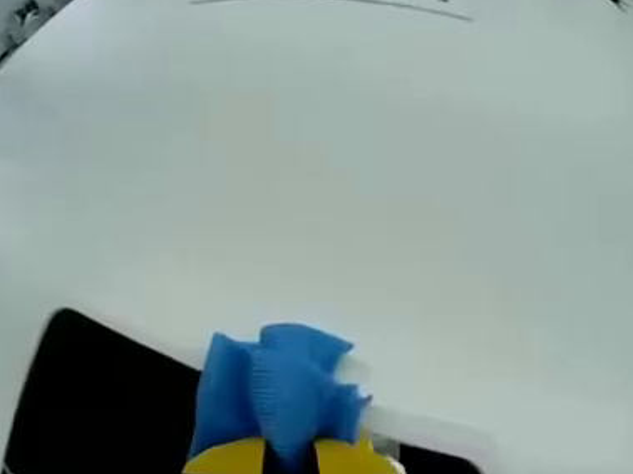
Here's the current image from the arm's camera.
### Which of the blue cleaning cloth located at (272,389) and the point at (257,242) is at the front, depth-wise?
The closer one is the blue cleaning cloth located at (272,389).

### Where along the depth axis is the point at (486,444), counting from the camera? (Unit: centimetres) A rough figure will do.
Roughly 12 centimetres.

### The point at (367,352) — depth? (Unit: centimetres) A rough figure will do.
Approximately 14 centimetres.

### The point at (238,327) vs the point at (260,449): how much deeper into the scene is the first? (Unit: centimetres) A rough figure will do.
The point at (238,327) sits 6 centimetres further back.

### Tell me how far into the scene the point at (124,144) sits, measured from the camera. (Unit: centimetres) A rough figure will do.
I'd say 22 centimetres.

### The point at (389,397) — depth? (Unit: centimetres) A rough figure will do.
About 13 centimetres.

